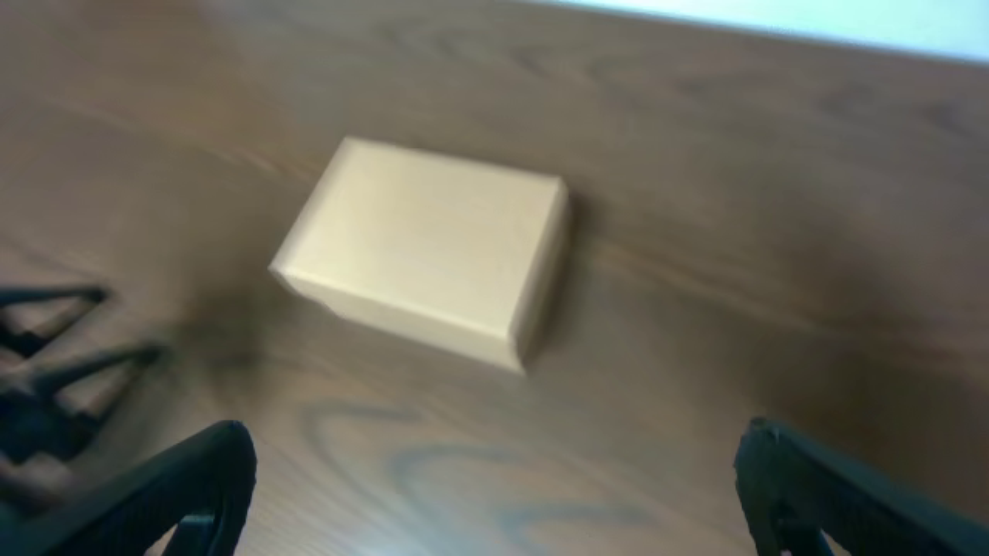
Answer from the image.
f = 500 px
The lateral offset of the box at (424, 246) from the gripper fingertips is 5.2 cm left.
The box has a depth from the camera of 38.1 cm.
